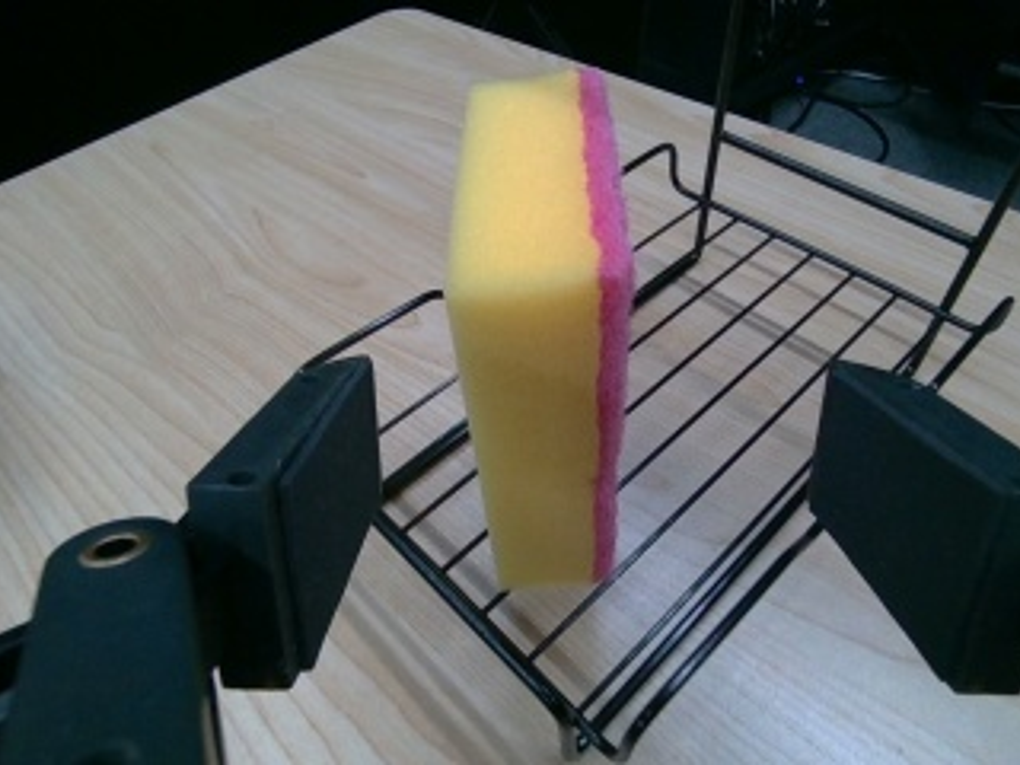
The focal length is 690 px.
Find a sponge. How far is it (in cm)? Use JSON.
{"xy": [540, 262], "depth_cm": 10.5}
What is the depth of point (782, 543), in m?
0.228
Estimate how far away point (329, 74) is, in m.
0.479
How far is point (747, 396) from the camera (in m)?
0.270
